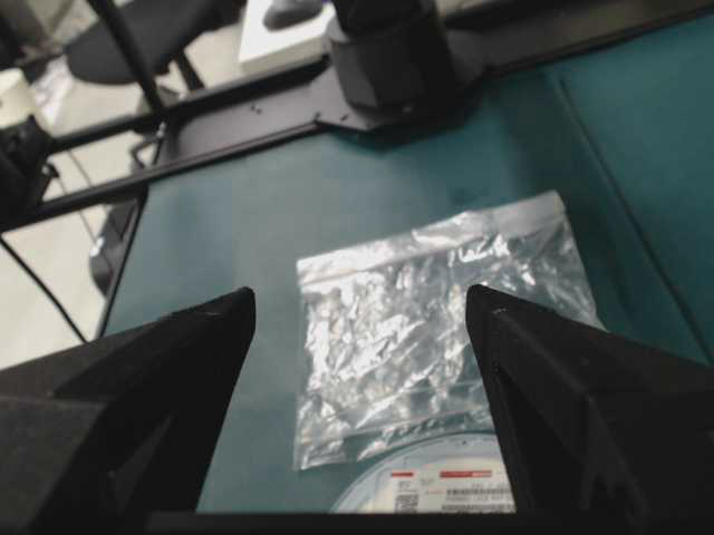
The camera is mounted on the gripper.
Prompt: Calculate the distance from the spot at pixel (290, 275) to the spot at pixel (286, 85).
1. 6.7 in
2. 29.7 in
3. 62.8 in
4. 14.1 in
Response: 4

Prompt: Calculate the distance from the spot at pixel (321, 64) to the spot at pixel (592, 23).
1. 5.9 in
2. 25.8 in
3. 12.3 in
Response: 3

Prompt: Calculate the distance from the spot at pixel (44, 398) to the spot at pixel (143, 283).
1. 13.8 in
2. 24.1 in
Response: 2

